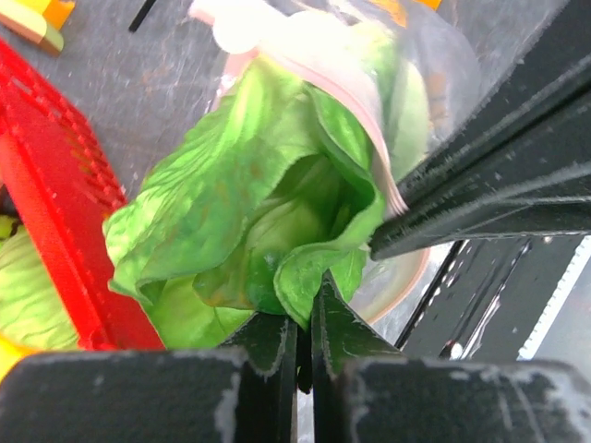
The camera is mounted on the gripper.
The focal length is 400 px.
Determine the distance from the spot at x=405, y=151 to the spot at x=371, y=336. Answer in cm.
approx 7.1 centimetres

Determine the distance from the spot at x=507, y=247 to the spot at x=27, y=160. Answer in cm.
approx 44.4 centimetres

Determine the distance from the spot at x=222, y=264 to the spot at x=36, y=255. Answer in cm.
approx 20.7 centimetres

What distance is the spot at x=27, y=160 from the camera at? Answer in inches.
Somewhere near 9.2 inches.

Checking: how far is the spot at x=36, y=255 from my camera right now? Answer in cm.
The depth is 27.4 centimetres.

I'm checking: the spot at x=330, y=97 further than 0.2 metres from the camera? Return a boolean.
False

